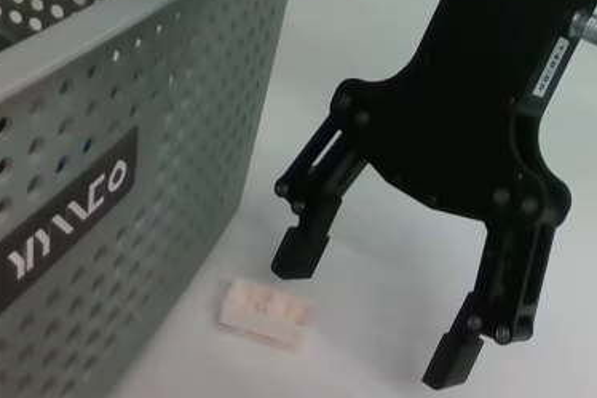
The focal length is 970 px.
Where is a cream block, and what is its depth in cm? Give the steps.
Location: (265, 312)
Edge pixels: (225, 297), (304, 329)
Span in pixels = √((304 − 225)² + (329 − 297)²) = 85 px
Actual span ≈ 3.1 cm
Distance from the camera = focal length × actual span ÷ span in pixels = 970 × 3.1 ÷ 85 = 35.4 cm
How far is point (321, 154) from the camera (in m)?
0.353
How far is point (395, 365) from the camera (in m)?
0.359
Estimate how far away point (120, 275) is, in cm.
27.9
